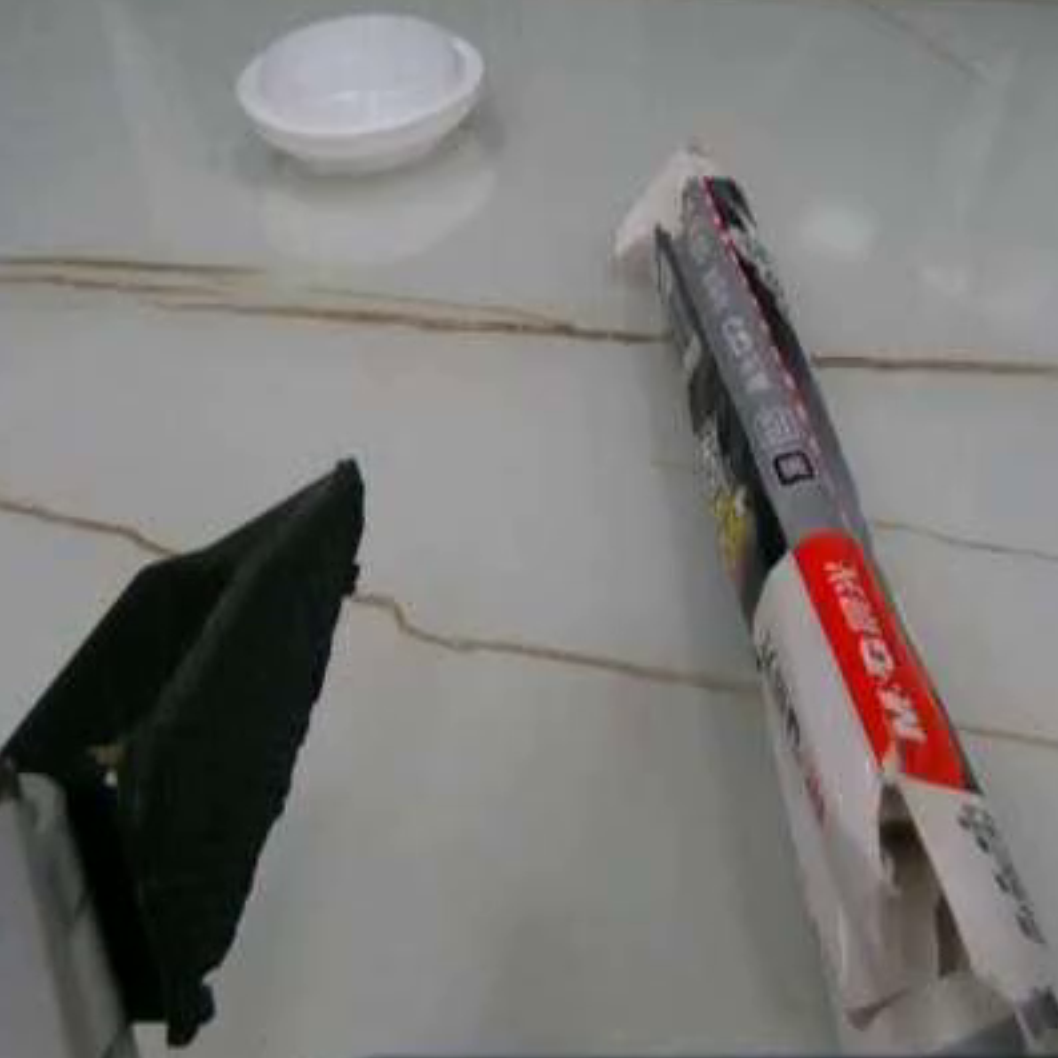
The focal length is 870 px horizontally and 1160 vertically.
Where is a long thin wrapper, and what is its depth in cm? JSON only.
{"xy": [824, 648], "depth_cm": 13.8}
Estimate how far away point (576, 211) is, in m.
0.30
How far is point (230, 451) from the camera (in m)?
0.22
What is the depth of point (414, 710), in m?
0.17
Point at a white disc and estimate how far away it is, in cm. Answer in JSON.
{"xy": [363, 91], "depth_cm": 37.0}
